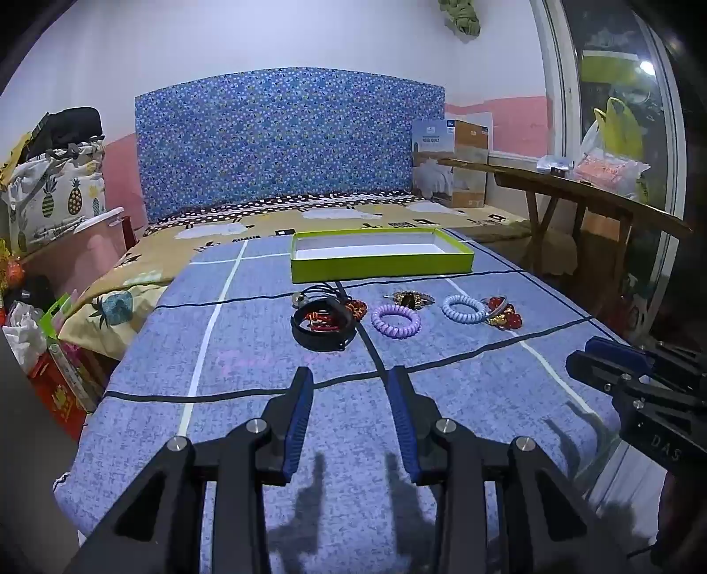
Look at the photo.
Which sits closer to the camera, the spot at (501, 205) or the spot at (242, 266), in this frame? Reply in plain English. Going with the spot at (242, 266).
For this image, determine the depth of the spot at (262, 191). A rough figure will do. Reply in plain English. The depth is 1.40 m.
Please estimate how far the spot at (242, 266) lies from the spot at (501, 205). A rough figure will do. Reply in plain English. ~1.52 m
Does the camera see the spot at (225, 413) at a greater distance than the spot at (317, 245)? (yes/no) no
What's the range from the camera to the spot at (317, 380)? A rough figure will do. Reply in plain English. The camera is 0.21 m from the spot at (317, 380).
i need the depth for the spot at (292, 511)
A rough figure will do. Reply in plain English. Approximately 0.11 m.
